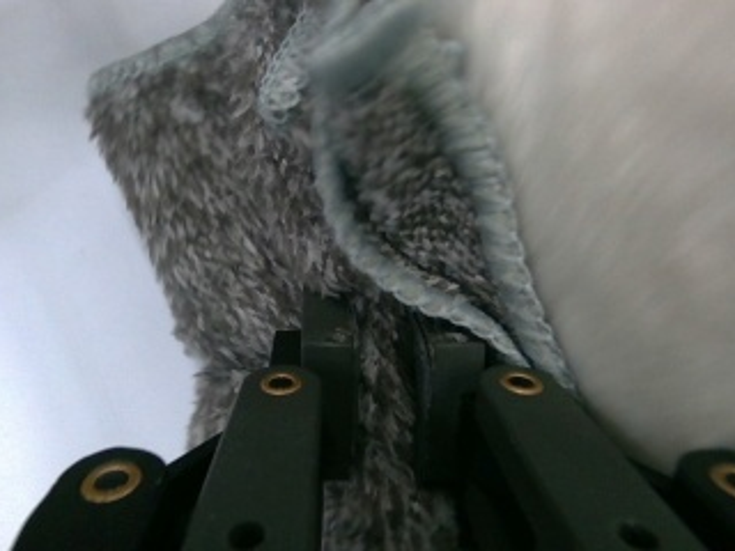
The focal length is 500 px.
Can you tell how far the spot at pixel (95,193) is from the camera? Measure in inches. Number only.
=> 6.3
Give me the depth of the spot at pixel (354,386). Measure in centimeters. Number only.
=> 7.9
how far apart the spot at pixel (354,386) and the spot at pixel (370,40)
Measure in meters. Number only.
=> 0.060
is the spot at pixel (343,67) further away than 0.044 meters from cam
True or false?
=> true
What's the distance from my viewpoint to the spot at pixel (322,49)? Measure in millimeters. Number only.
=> 90
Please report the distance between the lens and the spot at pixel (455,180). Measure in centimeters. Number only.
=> 9.0
